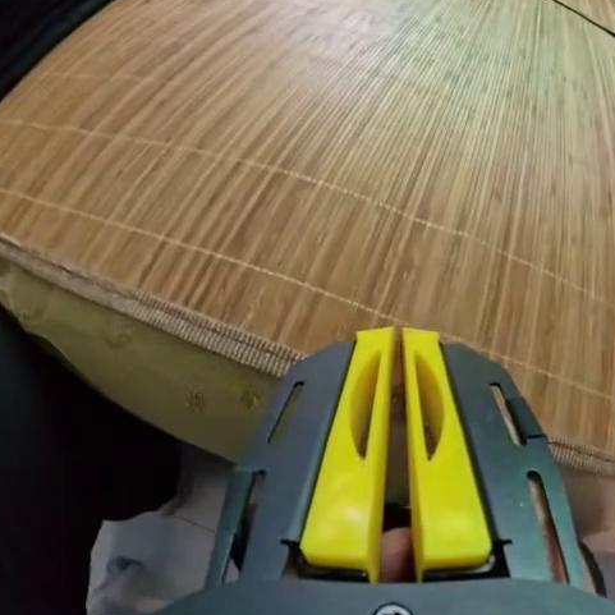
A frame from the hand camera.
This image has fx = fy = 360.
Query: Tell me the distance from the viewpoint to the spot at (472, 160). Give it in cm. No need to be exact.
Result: I'd say 22 centimetres.
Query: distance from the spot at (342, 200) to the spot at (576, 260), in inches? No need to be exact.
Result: About 6 inches.
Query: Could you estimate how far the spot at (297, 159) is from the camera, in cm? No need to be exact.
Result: I'd say 22 centimetres.
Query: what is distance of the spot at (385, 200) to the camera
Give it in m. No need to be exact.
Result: Around 0.21 metres.
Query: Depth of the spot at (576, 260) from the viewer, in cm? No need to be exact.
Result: 19 centimetres.
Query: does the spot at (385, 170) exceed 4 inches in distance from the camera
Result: Yes.
